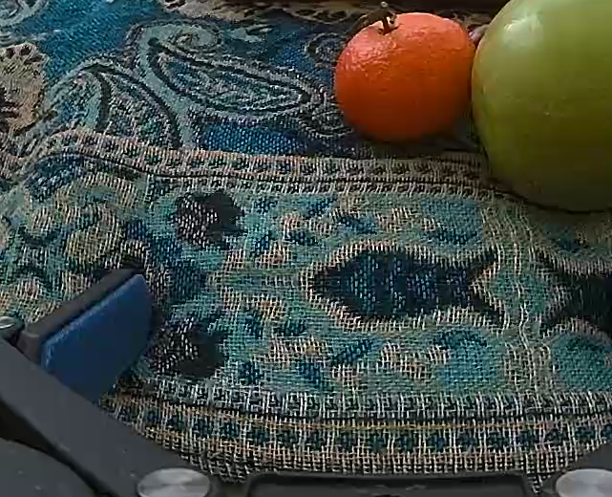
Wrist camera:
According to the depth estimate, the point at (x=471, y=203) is seventeen centimetres from the camera.
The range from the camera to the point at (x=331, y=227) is sixteen centimetres.
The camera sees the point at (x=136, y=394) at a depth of fourteen centimetres.
